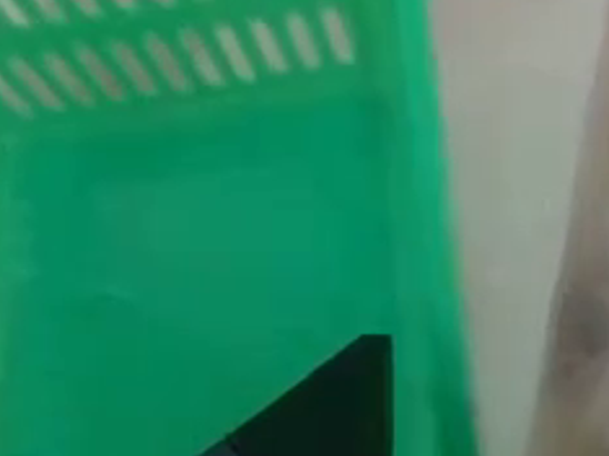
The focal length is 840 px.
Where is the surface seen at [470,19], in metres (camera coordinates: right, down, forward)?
(0.038, -0.047, 0.185)

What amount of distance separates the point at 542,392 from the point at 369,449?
76 millimetres

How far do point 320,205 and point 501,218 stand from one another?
38 millimetres

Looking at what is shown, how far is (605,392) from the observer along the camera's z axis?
0.151 meters

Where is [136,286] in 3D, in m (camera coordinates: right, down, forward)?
(-0.034, 0.012, 0.183)

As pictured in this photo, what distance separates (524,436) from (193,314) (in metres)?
0.071

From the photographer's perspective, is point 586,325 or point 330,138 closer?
point 586,325

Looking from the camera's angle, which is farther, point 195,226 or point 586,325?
point 195,226

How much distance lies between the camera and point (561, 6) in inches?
7.08

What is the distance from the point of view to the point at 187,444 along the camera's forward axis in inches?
6.63

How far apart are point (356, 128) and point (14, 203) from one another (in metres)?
0.078

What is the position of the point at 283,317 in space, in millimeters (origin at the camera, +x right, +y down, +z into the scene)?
(-3, 18, 171)

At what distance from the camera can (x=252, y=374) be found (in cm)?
16.9

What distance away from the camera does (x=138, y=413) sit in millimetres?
173

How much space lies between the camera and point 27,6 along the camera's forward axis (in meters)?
0.169

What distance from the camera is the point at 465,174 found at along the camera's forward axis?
0.567ft

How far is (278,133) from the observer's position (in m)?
0.185

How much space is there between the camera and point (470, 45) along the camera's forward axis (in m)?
0.183

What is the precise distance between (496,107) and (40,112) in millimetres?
100

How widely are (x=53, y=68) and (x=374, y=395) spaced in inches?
4.77
